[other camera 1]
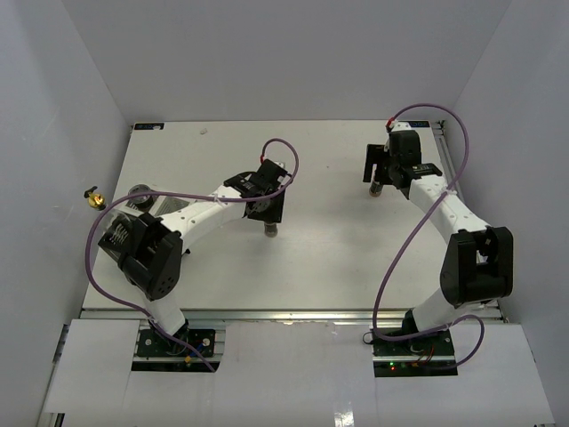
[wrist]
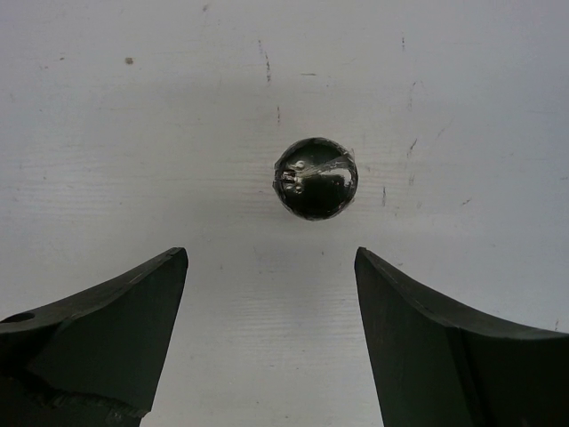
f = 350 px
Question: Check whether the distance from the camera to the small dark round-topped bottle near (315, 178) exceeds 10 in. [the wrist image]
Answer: no

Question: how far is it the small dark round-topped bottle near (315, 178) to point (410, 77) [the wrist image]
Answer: Roughly 6.1 in.

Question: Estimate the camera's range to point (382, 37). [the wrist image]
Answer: 10.5 in from the camera.

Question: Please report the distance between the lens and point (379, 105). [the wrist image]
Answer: About 10.6 in.

